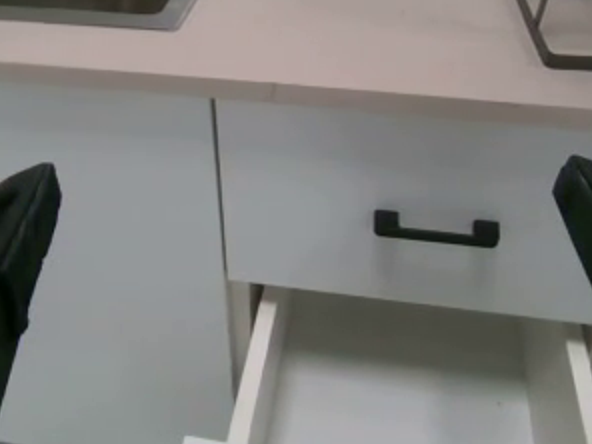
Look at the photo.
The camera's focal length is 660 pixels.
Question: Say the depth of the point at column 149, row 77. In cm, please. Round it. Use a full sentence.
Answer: Along the camera's viewing axis, the point at column 149, row 77 is 48 cm out.

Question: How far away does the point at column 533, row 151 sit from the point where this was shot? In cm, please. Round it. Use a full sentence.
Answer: Looking through the camera, the point at column 533, row 151 is about 50 cm away.

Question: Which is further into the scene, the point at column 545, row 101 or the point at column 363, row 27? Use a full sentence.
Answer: Of the two, the point at column 545, row 101 and the point at column 363, row 27, the farther is the point at column 363, row 27.

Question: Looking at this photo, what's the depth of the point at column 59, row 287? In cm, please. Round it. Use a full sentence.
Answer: The estimated depth of the point at column 59, row 287 from the camera is 68 cm.

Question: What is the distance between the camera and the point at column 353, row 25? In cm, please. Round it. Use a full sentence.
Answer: From where the picture was taken, the point at column 353, row 25 is about 54 cm away.

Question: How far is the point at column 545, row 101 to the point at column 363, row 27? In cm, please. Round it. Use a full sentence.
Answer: Between the point at column 545, row 101 and the point at column 363, row 27, the distance is 16 cm.

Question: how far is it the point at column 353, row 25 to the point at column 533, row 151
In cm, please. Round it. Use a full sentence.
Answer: The straight-line distance between the point at column 353, row 25 and the point at column 533, row 151 is 17 cm.

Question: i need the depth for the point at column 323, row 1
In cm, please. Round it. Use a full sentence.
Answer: The camera is separated from the point at column 323, row 1 by 57 cm.

